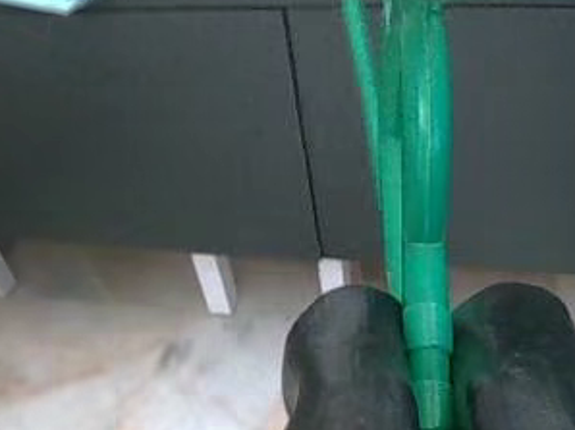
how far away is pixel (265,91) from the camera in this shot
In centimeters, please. I'd say 81.6 centimeters.
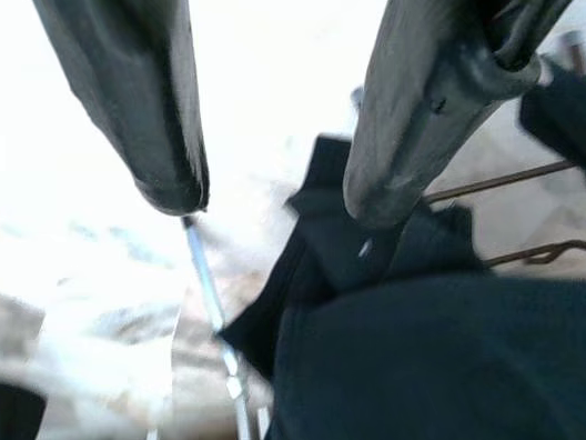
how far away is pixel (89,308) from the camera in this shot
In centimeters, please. I'd say 111.6 centimeters.
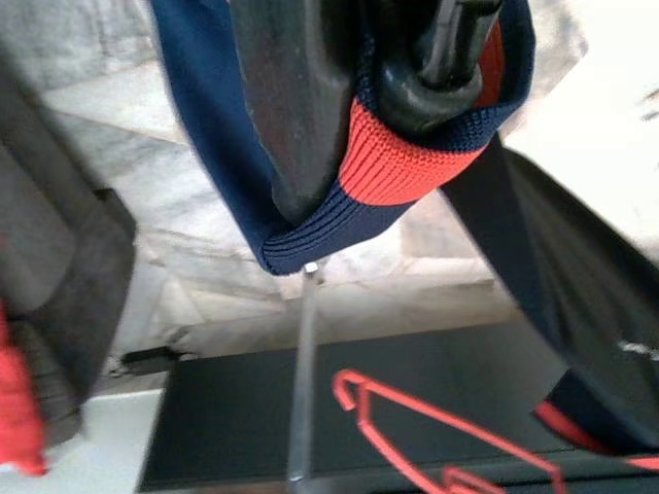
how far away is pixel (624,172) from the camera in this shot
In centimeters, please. I'd say 100.2 centimeters.
